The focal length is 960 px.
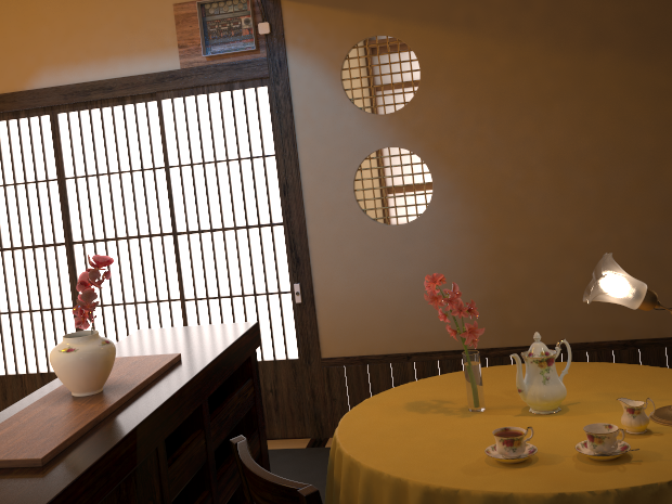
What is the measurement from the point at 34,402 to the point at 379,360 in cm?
280

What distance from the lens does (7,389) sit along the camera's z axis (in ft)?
18.8

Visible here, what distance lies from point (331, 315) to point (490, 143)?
49.5 inches

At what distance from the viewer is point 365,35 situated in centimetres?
505

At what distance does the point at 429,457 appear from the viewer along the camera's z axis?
2.84 metres

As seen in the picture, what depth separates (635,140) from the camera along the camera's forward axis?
4914 mm

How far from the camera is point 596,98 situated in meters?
4.91

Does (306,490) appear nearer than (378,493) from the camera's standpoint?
Yes

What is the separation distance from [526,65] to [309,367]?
1.98 m

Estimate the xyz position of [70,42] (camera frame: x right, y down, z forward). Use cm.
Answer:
(-151, -119, 532)

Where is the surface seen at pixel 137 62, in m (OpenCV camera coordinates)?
(-1.12, -1.06, 5.27)

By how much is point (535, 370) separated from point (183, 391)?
1.11 metres

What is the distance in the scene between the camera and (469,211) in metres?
5.10

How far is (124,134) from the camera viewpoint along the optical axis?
24.5 ft

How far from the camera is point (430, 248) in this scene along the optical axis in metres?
5.16

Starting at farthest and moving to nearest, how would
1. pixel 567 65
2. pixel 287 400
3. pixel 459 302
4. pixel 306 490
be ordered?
1. pixel 287 400
2. pixel 567 65
3. pixel 459 302
4. pixel 306 490

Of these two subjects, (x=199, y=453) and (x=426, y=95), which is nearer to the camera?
(x=199, y=453)

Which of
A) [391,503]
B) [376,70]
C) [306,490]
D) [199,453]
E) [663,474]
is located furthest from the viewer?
[376,70]

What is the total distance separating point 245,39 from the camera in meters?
5.14

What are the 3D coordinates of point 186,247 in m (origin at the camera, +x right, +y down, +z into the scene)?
(-1.14, -0.03, 7.32)

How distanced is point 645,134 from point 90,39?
3.03 meters

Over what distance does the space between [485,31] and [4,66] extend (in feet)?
8.96

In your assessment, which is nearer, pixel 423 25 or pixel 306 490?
pixel 306 490
